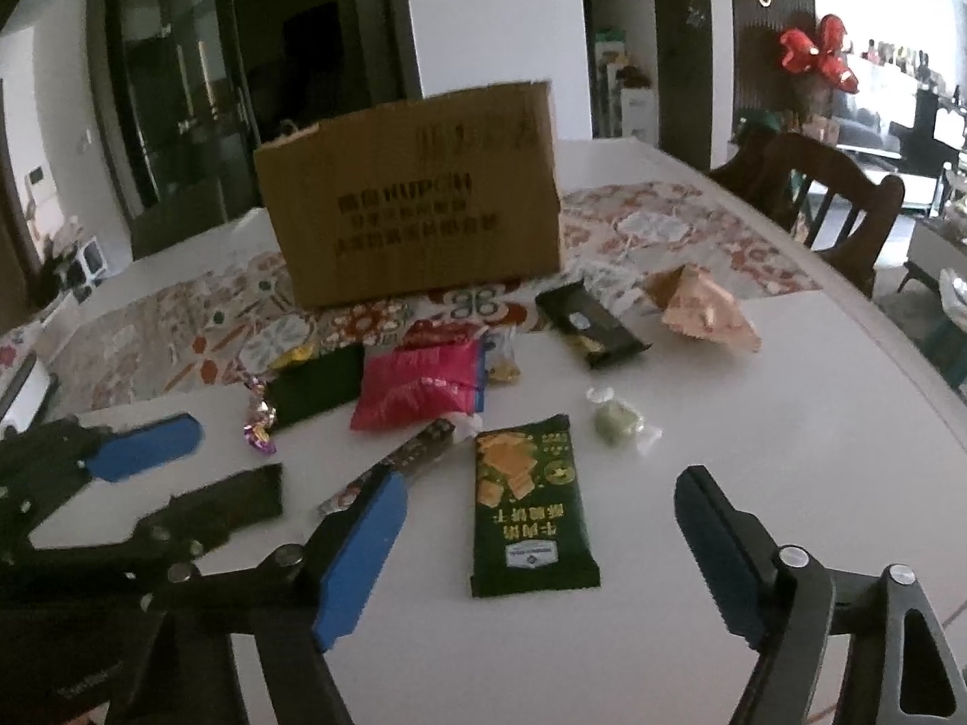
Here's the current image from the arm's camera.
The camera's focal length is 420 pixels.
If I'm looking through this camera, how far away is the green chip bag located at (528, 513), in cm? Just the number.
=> 17.1
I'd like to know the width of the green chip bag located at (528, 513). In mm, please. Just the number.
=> 45
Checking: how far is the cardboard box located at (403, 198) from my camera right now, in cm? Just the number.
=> 27.9
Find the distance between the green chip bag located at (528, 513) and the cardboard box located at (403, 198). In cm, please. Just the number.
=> 23.0
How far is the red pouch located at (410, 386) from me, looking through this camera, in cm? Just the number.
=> 21.8
